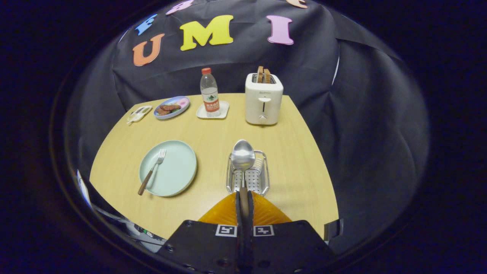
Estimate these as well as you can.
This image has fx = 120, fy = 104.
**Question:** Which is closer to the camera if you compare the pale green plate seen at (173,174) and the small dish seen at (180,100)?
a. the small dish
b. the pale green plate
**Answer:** b

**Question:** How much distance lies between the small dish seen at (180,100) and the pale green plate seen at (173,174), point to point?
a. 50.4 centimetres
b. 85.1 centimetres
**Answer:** a

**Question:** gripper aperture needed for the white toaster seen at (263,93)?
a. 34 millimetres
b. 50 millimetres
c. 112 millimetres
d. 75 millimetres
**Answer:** c

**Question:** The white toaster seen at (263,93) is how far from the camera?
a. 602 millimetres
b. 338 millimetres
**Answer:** b

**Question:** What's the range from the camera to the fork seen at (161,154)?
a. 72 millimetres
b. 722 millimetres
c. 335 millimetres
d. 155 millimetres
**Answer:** c

